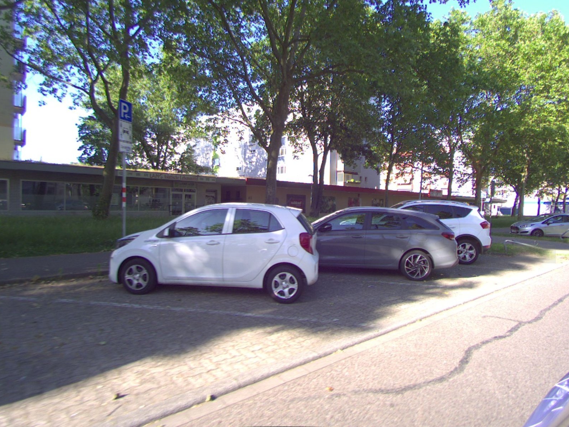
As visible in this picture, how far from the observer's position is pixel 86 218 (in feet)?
49.9

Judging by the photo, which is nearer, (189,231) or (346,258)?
(189,231)

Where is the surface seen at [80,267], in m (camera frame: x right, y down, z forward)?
(-4.07, 1.02, 7.04)

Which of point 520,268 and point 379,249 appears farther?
point 520,268

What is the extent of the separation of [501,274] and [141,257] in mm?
7836

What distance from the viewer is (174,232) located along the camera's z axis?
5.62m

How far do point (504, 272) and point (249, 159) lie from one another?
177 ft

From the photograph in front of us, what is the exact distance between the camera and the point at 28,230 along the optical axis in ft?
36.9

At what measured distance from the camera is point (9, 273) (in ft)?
20.7

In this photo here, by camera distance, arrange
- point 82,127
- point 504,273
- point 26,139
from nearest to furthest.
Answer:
point 504,273, point 26,139, point 82,127

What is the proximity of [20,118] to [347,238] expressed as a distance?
33.3 meters

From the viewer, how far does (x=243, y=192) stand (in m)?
35.3

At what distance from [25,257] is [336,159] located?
42.6 metres

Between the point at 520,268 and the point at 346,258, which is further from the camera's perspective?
the point at 520,268

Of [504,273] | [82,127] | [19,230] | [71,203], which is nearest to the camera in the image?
[504,273]

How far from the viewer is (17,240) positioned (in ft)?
30.5

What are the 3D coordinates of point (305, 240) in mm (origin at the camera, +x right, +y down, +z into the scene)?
(321, 395, 5355)

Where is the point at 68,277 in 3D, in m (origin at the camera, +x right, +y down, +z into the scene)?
(-3.97, 1.13, 6.47)

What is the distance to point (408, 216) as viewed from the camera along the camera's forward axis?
303 inches

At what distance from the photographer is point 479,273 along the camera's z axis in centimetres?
821

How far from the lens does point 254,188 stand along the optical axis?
3552cm

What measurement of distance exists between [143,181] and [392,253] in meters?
24.8

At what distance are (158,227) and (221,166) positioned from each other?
62.1m
